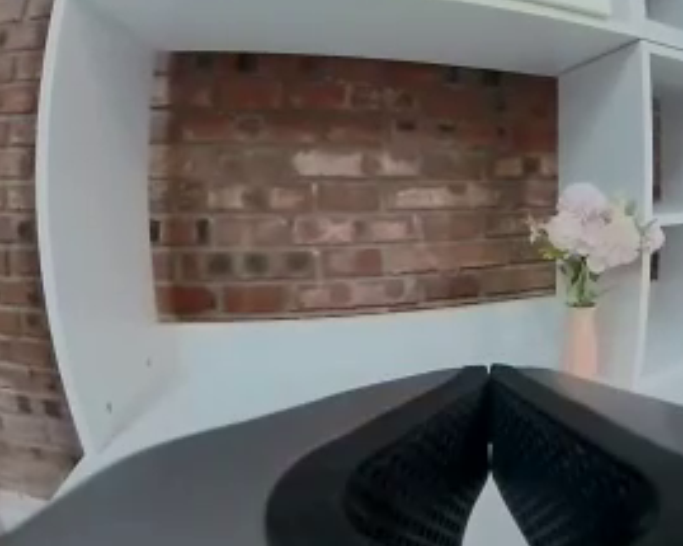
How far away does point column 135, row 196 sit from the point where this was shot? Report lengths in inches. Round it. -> That's 23 in.
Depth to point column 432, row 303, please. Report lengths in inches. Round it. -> I'd say 29 in.
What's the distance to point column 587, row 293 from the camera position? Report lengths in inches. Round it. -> Roughly 17 in.
